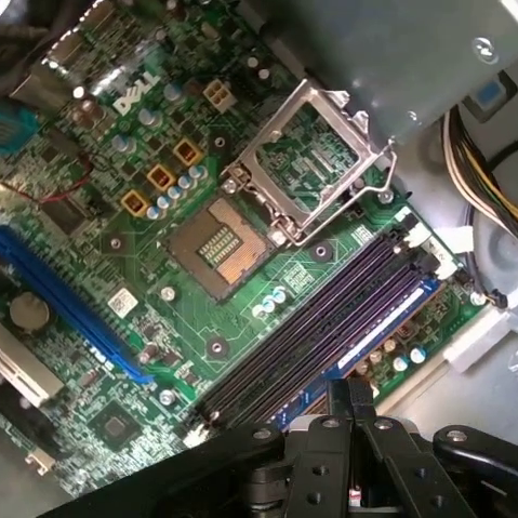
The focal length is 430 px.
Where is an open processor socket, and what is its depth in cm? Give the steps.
Position in the image: (221, 247)
Edges: (191, 220), (248, 277)
Size in the image = √((248 - 191)² + (277 - 220)²) = 81 px
True size ≈ 4.1 cm
Depth = focal length · true size / size in the image = 430 · 4.1 / 81 = 21.8 cm
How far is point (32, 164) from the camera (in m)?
0.215
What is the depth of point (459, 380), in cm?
24.5
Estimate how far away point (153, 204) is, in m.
0.217
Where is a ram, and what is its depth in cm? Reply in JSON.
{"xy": [382, 323], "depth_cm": 20.5}
